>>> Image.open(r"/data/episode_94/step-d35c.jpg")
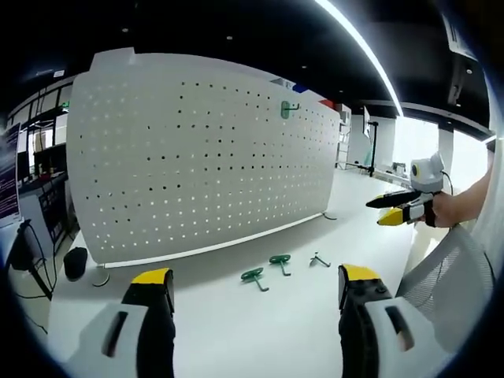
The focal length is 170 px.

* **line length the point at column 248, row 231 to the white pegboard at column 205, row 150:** 8.6 inches
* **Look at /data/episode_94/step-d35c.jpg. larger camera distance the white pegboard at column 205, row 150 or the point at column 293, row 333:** the white pegboard at column 205, row 150
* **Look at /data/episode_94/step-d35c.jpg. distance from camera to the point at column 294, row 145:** 15.7 inches
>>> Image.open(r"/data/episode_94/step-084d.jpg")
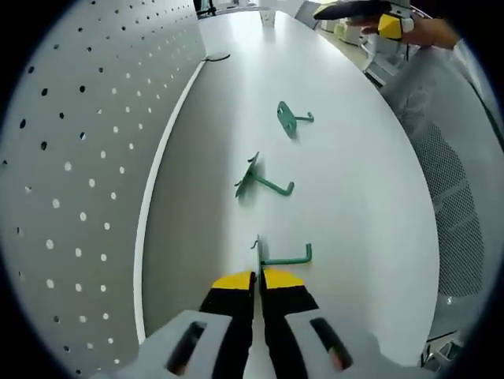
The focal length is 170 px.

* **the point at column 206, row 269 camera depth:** 4.9 inches
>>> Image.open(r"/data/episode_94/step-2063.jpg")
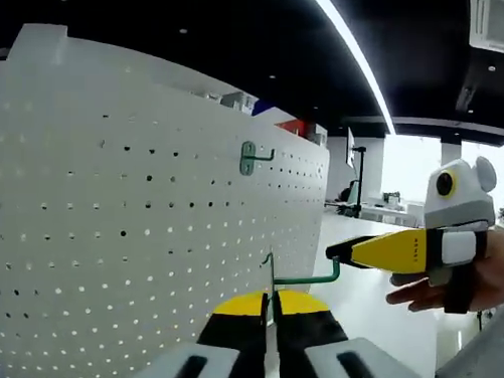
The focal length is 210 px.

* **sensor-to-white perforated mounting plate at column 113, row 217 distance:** 6.3 inches
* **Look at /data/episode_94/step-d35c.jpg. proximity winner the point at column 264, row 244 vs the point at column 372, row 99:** the point at column 264, row 244
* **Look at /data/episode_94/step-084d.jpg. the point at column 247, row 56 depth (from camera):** 10.6 inches
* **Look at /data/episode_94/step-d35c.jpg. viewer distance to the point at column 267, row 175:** 14.9 inches
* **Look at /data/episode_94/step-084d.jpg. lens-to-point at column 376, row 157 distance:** 6.1 inches
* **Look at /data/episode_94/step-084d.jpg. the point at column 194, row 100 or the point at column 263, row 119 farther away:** the point at column 194, row 100
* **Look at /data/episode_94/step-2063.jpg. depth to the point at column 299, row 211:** 15.7 inches
